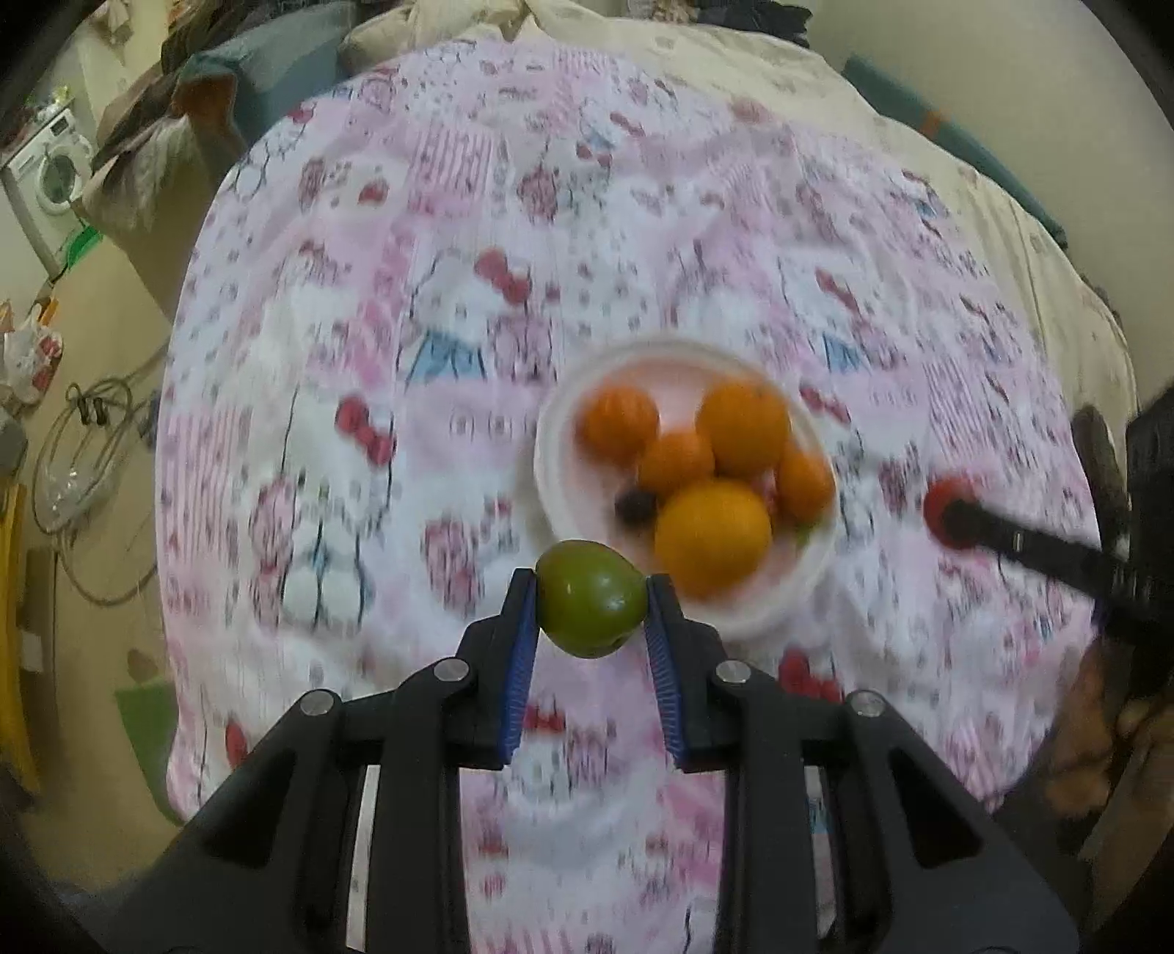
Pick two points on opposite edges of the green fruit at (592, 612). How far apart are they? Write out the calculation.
Real size ≈ 3.1 cm
Edges: (590, 541), (594, 657)
Apparent size = √((594 − 590)² + (657 − 541)²) = 116 px
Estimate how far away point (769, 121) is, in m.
0.443
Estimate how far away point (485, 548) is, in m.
0.228
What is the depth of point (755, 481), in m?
0.270
